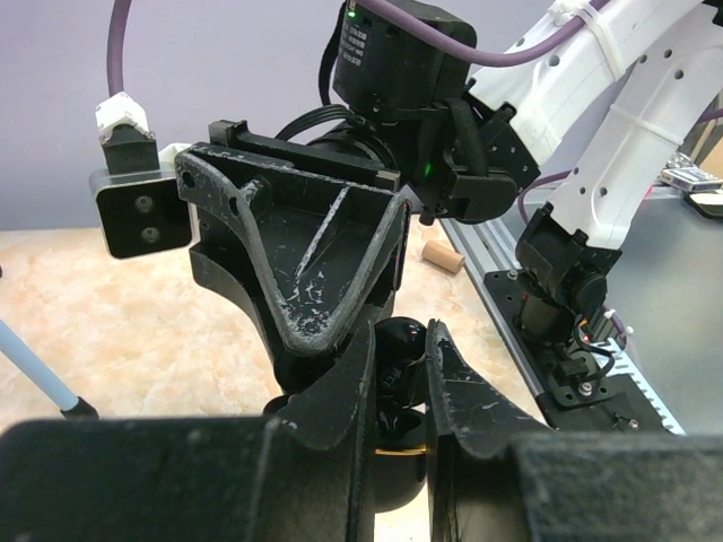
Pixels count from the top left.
Seen from the camera, the point at 576,454 lies at a depth of 0.038 m.
Seen from the camera, the point at 55,290 lies at a depth of 0.539 m.
Seen from the camera, the point at 654,95 lies at a depth of 0.360 m.
Seen from the camera, the point at 444,166 lies at a depth of 0.292 m.
